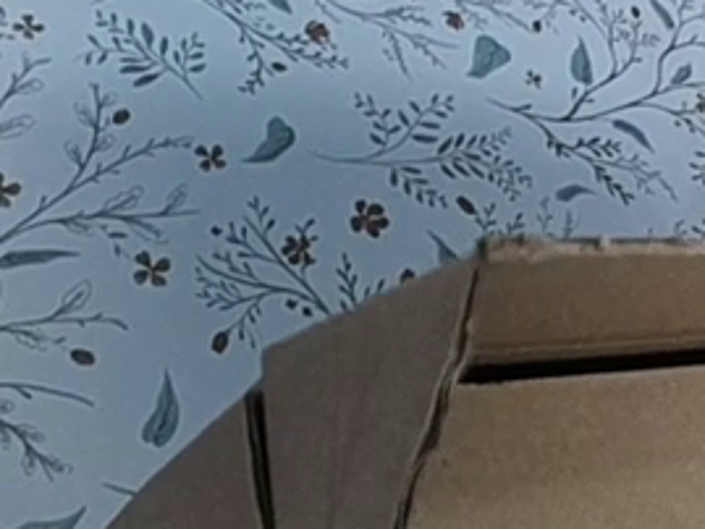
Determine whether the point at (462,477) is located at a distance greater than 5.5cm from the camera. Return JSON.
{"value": true}

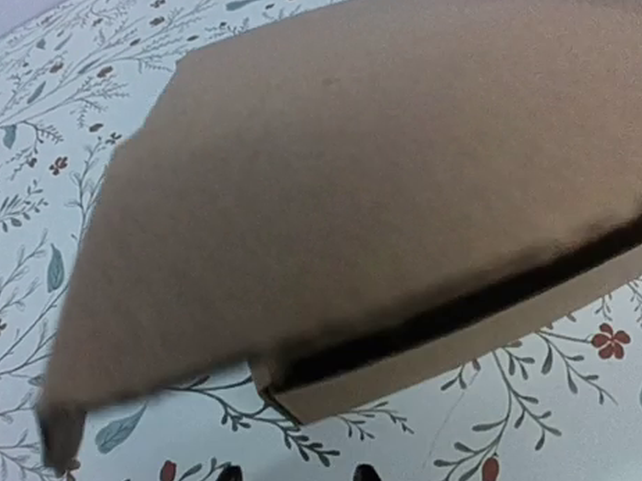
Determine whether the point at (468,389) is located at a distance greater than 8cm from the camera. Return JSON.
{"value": true}

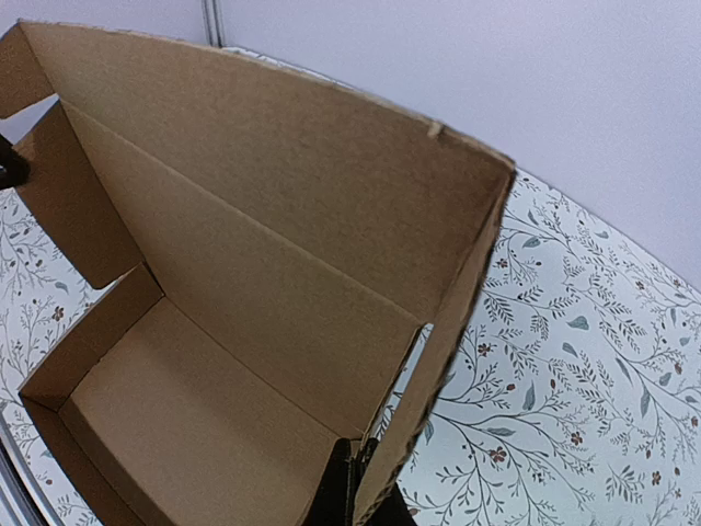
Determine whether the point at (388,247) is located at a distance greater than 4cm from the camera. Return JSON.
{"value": true}

